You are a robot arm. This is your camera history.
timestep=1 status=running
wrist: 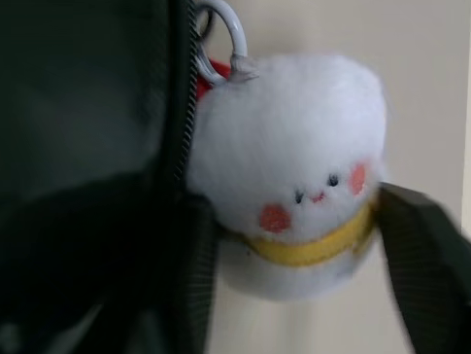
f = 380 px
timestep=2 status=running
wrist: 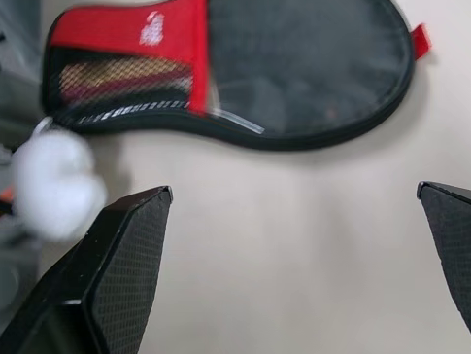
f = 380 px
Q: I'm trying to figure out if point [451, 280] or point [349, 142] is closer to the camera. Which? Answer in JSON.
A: {"estimate": "point [451, 280]"}
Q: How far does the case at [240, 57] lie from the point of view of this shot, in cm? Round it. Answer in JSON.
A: {"estimate_cm": 28}
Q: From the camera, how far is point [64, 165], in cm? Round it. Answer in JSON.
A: {"estimate_cm": 25}
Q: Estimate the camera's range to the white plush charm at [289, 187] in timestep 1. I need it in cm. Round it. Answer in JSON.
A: {"estimate_cm": 8}
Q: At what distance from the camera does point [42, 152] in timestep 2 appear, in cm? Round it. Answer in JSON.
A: {"estimate_cm": 26}
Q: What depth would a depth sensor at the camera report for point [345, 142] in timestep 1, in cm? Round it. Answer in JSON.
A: {"estimate_cm": 8}
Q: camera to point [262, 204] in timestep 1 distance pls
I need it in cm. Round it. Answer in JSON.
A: {"estimate_cm": 8}
